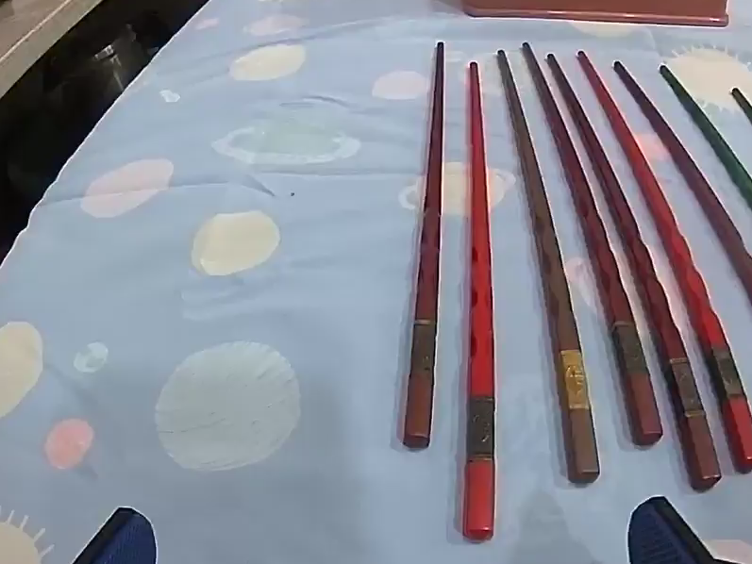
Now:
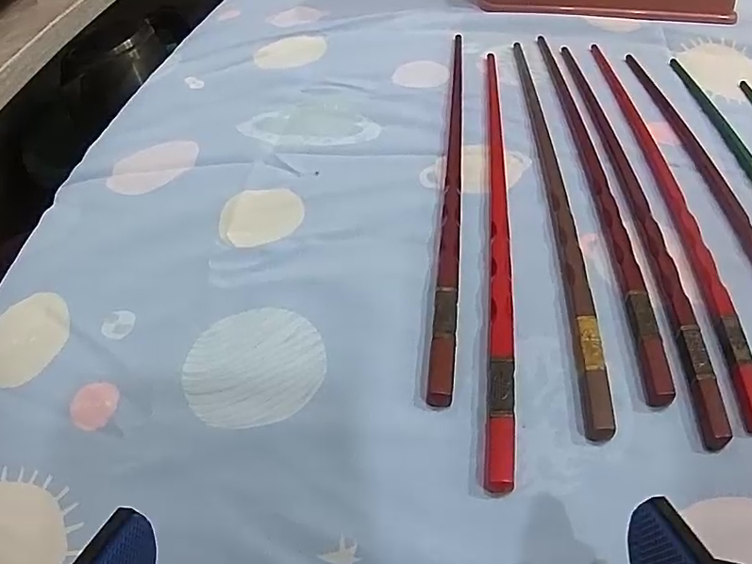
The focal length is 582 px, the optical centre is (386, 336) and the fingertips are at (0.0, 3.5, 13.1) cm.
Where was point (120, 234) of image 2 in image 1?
[94, 261]
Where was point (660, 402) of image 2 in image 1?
[647, 441]
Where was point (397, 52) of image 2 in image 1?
[378, 62]
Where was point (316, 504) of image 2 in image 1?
[289, 554]
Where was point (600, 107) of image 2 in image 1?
[587, 120]
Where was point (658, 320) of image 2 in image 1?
[645, 352]
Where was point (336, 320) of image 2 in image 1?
[311, 356]
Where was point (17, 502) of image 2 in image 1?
out of view
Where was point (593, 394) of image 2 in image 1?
[577, 434]
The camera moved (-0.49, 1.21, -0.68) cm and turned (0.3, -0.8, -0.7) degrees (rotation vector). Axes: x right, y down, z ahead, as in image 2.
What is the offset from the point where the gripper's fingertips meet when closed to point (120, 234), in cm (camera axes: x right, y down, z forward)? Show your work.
Same point in image 1: (94, 261)
Lens distortion: large, but it has little effect on this depth
With the camera's turn undone = (94, 261) rotated by (-0.3, 0.8, 0.7) degrees = (105, 261)
Disparity in y = 261 − 234 = 27 px
Pixels from centre = 261 − 336 = -75 px
Depth = (focal length × move down − pixels from centre × move ahead) ÷ disparity = (582 × 1.21 − (-75) × (-0.68)) ÷ 27 = (704.22 − 51) ÷ 27 = 653.22 ÷ 27 = 24.2 cm
Right of the camera ≈ -12.1 cm
Down from the camera ≈ -4.7 cm
From the fingertips = (right, down, depth) − fingertips = (-12.1, -4.7, 24.2) − (0.0, 3.5, 13.1) = (-12.1, -8.2, 11.1) cm
Between the fingers? no
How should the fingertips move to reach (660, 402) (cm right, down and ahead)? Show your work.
Same point in image 1: (647, 441)
Lens distortion: too large to triangulate
Depth by eye ≈ 15.5 cm
Right of the camera ≈ 8.0 cm
Down from the camera ≈ 1.9 cm
From the fingertips = (right, down, depth) − fingertips = (8.0, 1.9, 15.5) − (0.0, 3.5, 13.1) = (8.0, -1.6, 2.4) cm
Between the fingers? no
